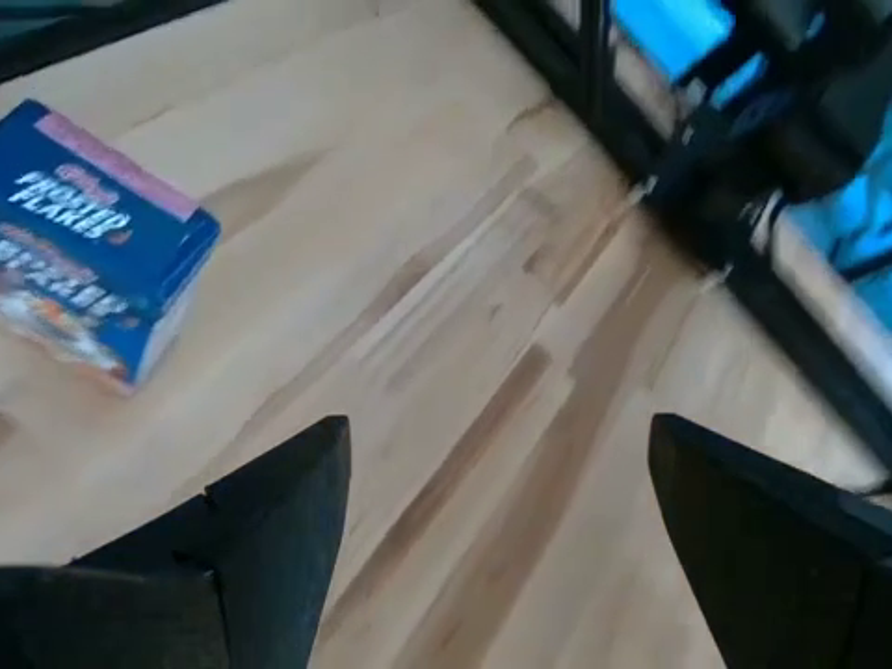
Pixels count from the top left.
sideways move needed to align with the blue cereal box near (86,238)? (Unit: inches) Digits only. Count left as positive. 5.0
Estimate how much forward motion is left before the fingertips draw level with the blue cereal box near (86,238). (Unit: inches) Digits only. 3.7
